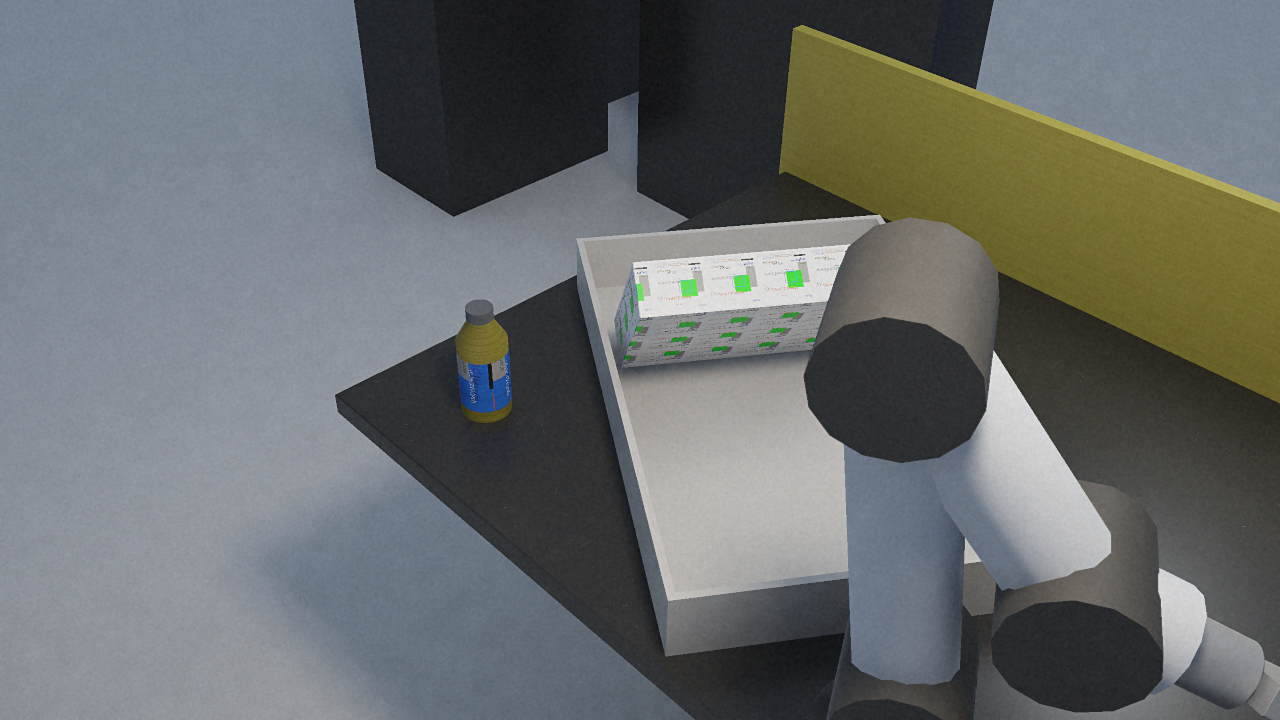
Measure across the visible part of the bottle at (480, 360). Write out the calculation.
Actual span ≈ 5.5 cm
Opposite edges: (457, 363), (508, 358)
Span in the image = √((508 − 457)² + (363 − 358)²) = 51 px
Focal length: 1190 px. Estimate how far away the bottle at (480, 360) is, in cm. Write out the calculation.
Distance from the camera = focal length × actual span / span in the image = 1190 × 5.5 / 51 = 128.3 cm
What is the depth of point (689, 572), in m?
1.148
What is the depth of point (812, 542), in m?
1.183
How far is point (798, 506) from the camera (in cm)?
122.3
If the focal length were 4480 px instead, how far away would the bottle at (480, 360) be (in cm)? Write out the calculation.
Distance from the camera = focal length × actual span / span in the image = 4480 × 5.5 / 51 = 483.1 cm
